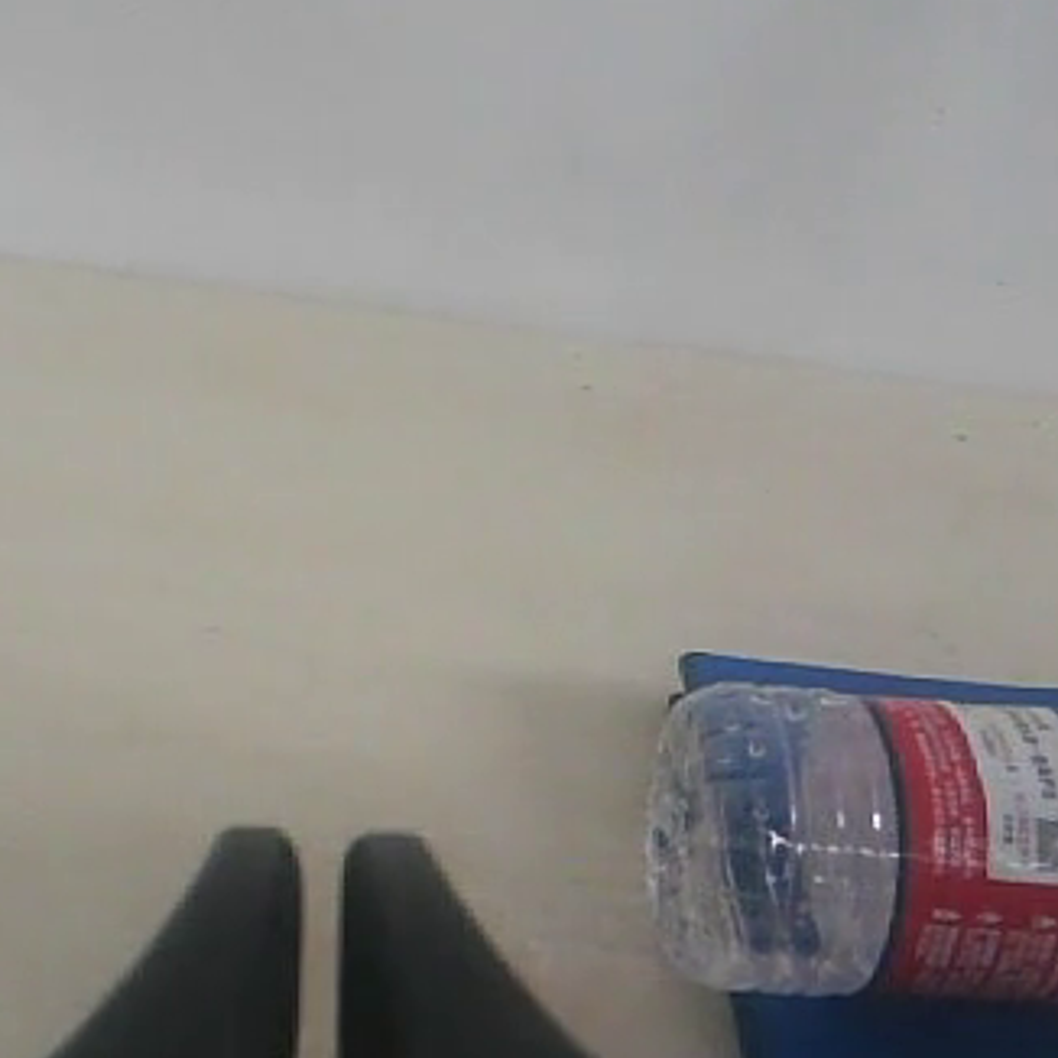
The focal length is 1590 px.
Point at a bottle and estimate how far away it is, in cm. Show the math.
Pixel: (907, 845)
Edge pixels: (1014, 998), (1033, 710)
Apparent size = sqrt((1033 - 1014)^2 + (998 - 710)^2) = 289 px
Real size: about 5.6 cm
Distance from the camera = focal length * real size / apparent size = 1590 * 5.6 / 289 = 30.8 cm
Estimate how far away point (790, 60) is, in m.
0.609
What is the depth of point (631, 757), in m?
0.442
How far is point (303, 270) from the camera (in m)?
0.676
